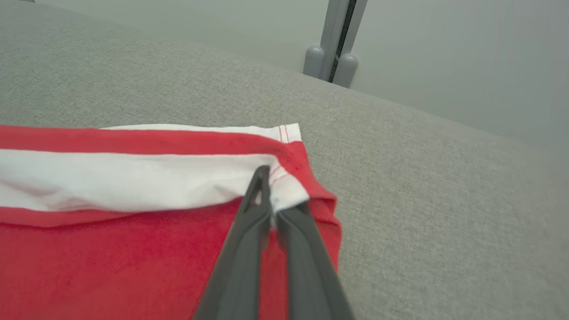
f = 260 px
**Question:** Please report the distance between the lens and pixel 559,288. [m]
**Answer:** Pixel 559,288 sits about 0.166 meters away.

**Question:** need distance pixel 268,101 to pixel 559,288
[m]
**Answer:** Approximately 0.259 meters.

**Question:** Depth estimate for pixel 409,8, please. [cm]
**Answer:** It's about 42.5 centimeters away.

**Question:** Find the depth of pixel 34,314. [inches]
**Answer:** Around 4.8 inches.

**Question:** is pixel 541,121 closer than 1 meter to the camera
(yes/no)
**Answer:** yes

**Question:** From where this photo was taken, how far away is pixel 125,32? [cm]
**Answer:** 31.2 centimeters, roughly.

